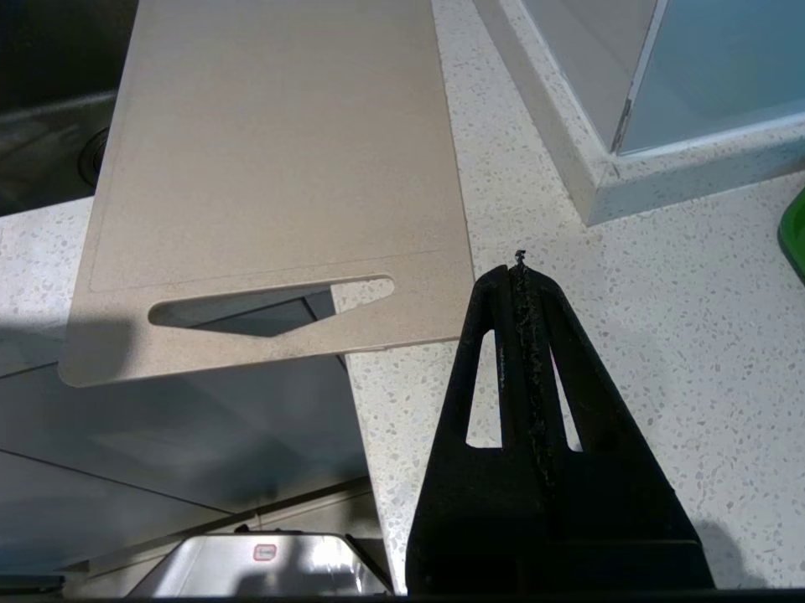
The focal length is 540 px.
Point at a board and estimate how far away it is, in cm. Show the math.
Location: (278, 167)
Endpoints: (95, 196), (453, 150)
Size in the image = sqrt((453 - 95)**2 + (196 - 150)**2) = 361 px
Real size ~ 25.5 cm
Distance = focal length * real size / size in the image = 540 * 25.5 / 361 = 38.1 cm
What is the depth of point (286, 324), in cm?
34.8
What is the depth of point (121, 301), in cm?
34.3
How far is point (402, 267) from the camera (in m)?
0.345
